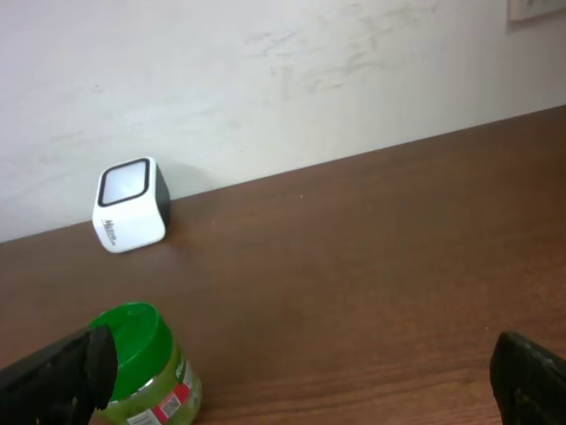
Question: Which is closer to where the photo was taken from, the spot at (193, 334) or the spot at (135, 142)?
Answer: the spot at (193, 334)

Question: what depth is the spot at (377, 197) at
Answer: 0.480 metres

Question: Give me the range from the camera to the spot at (512, 261).
Answer: 0.330 metres

Question: Does the spot at (472, 313) or the spot at (324, 170) sit farther from the camera?
Answer: the spot at (324, 170)

Question: Checking: how far is the spot at (349, 318) from my camera right now?
Answer: 0.324 metres

Question: Calculate the distance from the spot at (193, 334) to the spot at (135, 142).
Answer: 0.361 metres

Question: how far is the spot at (377, 197) from the spot at (512, 261) in real life
Answer: 0.182 metres

